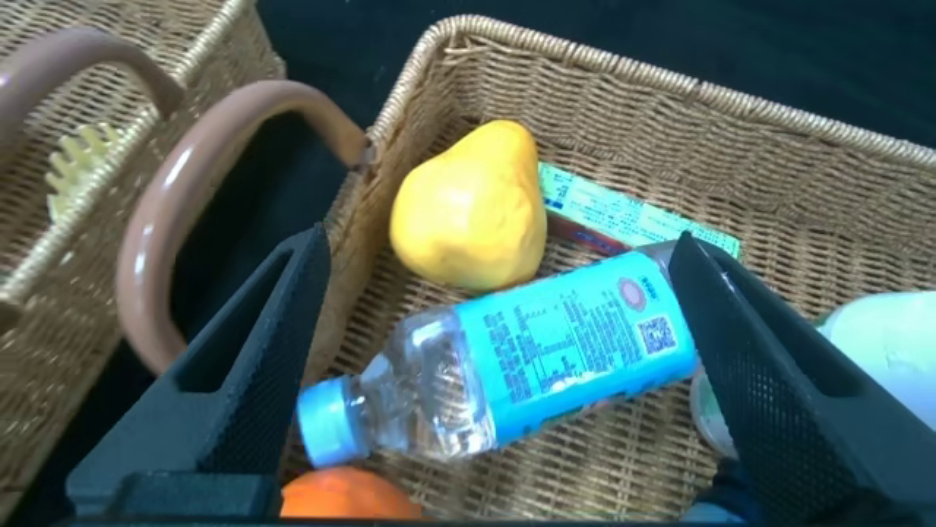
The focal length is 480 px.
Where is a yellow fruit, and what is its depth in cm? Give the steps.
Position in the image: (470, 212)
Endpoints: (391, 218), (541, 199)
Size in the image = √((541 - 391)² + (218 - 199)²) = 151 px
Real size ≈ 6.3 cm
Depth = focal length × real size / size in the image = 480 × 6.3 / 151 = 20.0 cm
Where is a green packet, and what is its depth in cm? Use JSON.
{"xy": [600, 218], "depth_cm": 23.8}
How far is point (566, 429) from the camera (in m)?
0.22
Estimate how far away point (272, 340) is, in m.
0.09
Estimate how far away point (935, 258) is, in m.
0.26
